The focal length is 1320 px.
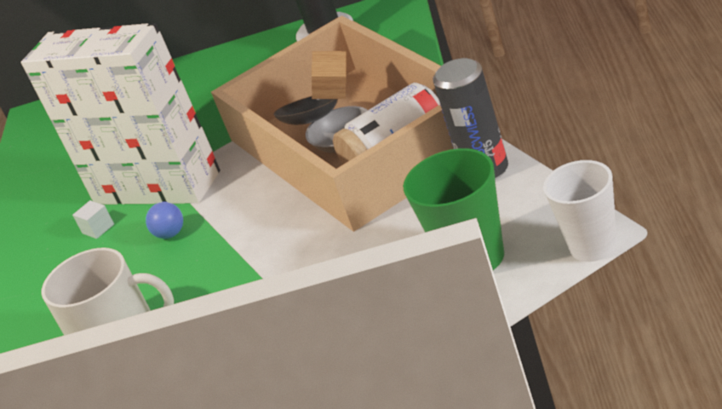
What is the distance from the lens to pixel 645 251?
2.693 meters

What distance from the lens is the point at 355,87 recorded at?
1.687 meters

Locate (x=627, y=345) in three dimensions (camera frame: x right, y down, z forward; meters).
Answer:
(0.502, 0.266, 2.499)

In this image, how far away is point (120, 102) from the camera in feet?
4.985

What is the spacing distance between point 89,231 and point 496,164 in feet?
1.651

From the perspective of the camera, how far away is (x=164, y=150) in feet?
5.070

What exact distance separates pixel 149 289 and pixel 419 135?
345 mm

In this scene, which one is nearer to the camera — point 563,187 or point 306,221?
point 563,187

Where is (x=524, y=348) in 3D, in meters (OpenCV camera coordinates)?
(0.280, 0.248, 2.277)

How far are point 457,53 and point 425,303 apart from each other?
2.758 meters

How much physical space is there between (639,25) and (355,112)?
1.909 meters

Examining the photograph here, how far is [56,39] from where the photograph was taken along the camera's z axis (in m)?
1.552

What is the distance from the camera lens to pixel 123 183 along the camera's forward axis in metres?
1.609

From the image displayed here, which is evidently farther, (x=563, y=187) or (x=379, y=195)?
(x=379, y=195)

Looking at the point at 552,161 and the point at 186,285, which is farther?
the point at 552,161

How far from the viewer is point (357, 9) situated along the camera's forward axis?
6.110 ft

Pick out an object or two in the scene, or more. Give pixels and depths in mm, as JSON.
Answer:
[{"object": "ball", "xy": [164, 220], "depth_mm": 1516}, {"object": "block", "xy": [93, 219], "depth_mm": 1580}]

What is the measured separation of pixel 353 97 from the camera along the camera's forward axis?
166.8 centimetres
